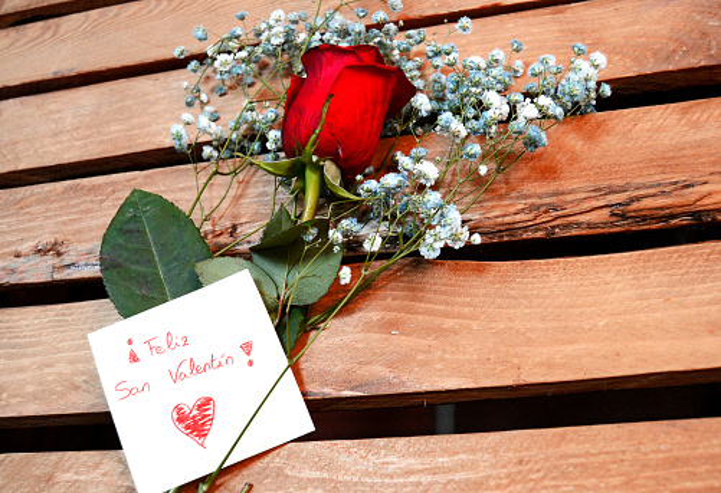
Find the distance between the rose bud at (346, 107) and the camera. No need to be exact.
32 centimetres

Say the depth of the green leaf at (150, 253). No need to be exact.
34 centimetres

What's the depth of the surface at (305, 417) in this frame? No need to be exact.
32 centimetres

depth of the surface at (502, 302)
No need to be exact.
34 centimetres

What's the range from the camera to the surface at (127, 302)? No need to be exact.
33 centimetres

